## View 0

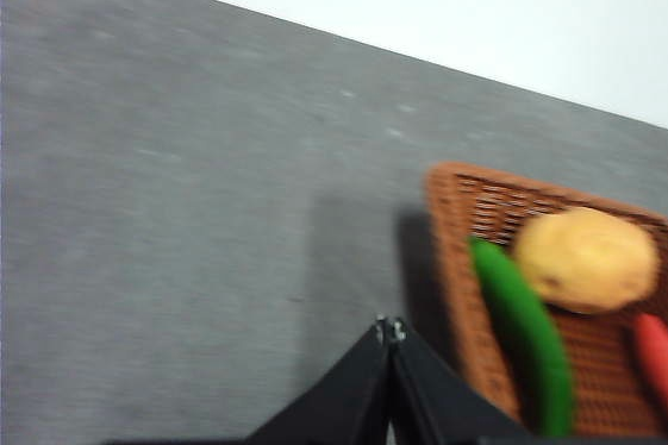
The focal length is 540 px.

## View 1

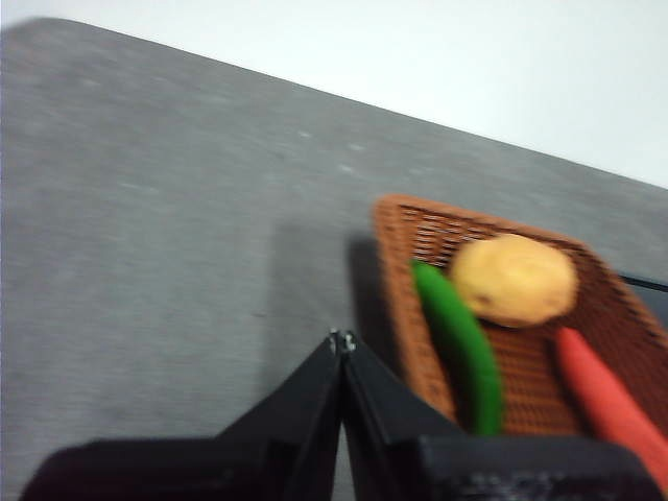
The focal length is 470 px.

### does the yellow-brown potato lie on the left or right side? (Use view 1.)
Right.

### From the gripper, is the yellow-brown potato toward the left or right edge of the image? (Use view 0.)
Right.

